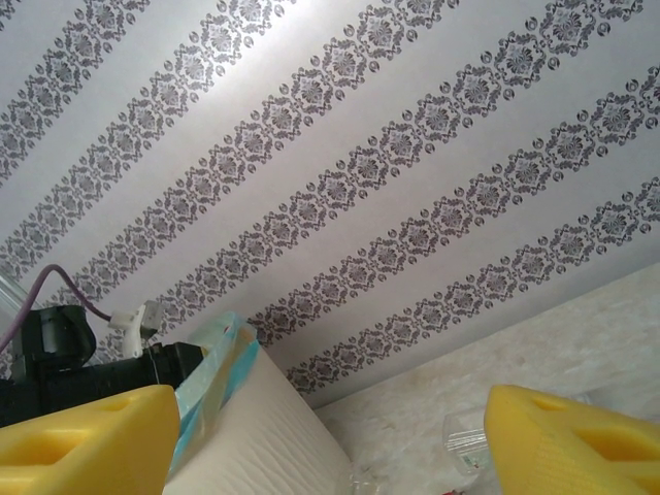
Question: I'd like the distance from the camera to the surface at 456,180. Give it in inches.
Answer: 23.1

Question: I'm trying to figure out if the surface at 147,92 or the surface at 501,114 is closer to the camera. Which?
Answer: surface at 501,114

Question: what is distance of the surface at 177,460 to the camera
Give it in inches.
Answer: 17.1

